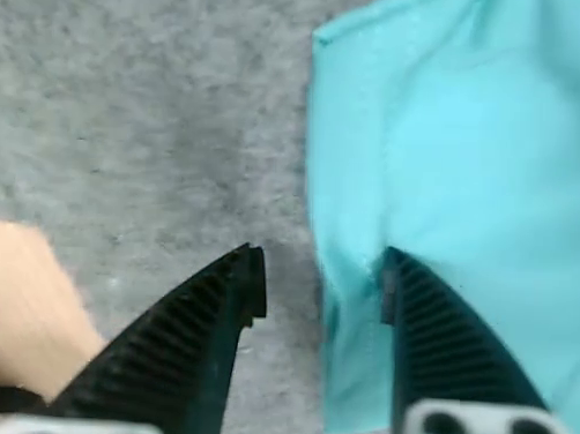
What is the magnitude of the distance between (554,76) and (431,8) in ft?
0.079

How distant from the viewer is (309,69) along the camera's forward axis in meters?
0.095

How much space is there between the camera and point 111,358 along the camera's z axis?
0.306 ft

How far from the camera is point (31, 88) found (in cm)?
11.0

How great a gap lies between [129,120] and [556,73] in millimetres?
82

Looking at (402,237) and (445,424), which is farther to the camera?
(402,237)

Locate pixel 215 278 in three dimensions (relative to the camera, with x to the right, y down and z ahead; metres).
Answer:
(-0.016, 0.013, 0.113)

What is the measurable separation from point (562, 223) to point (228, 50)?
0.073 meters

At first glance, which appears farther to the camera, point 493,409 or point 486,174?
point 486,174

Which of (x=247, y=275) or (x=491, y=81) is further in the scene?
(x=247, y=275)

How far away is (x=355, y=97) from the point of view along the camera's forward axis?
3.79 inches

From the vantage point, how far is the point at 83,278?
0.141 meters

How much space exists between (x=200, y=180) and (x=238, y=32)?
0.113 feet

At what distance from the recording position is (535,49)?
85mm

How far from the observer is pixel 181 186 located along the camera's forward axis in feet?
0.383

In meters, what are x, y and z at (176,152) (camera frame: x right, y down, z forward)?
(-0.024, -0.014, 0.112)

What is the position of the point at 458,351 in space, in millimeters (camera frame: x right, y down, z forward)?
(29, 23, 91)

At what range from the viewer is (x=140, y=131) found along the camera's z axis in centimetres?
11.0

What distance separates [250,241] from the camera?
12.2 cm

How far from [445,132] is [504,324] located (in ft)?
0.162

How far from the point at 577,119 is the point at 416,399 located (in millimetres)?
56
